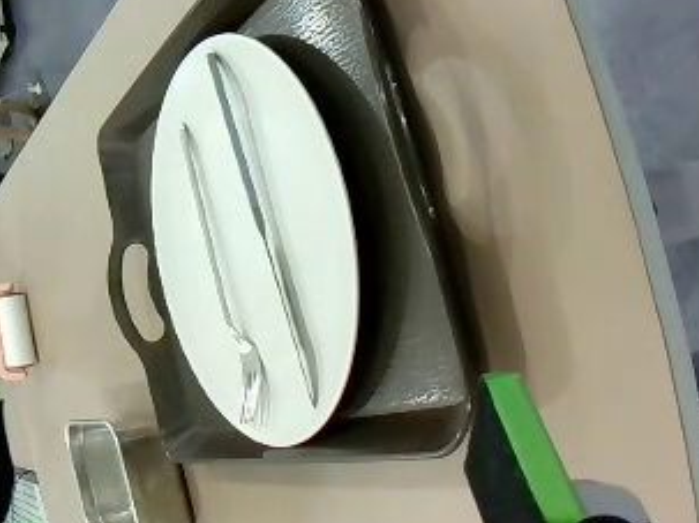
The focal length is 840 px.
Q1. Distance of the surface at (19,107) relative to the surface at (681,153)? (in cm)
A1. 357.0 centimeters

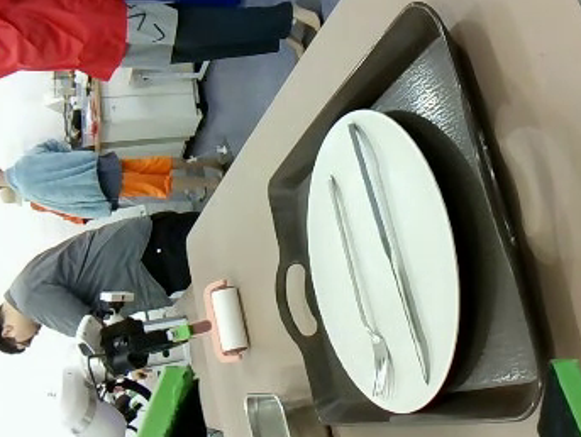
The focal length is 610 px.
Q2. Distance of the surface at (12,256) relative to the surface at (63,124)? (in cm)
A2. 105.3 centimeters

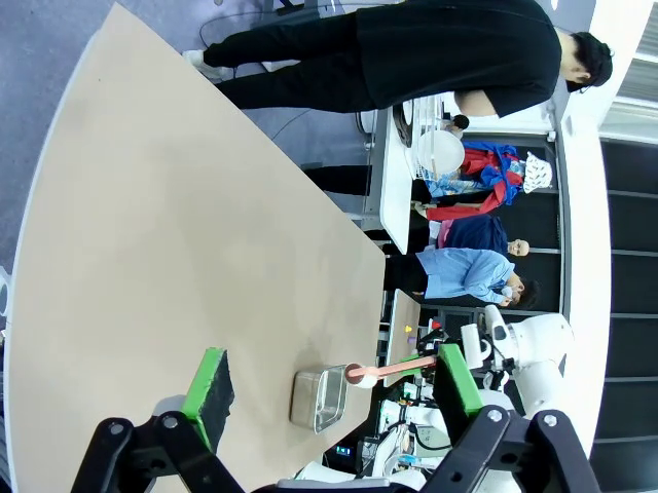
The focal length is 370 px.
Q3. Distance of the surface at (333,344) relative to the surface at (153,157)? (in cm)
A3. 63.5 centimeters

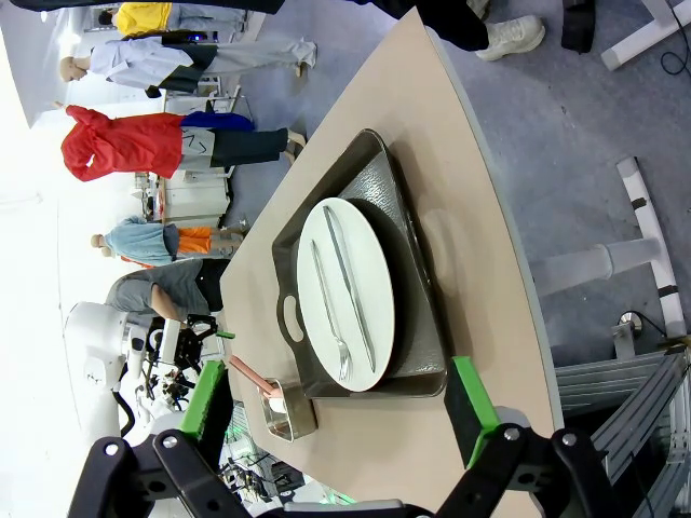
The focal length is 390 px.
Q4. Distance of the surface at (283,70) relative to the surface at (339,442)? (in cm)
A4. 276.1 centimeters

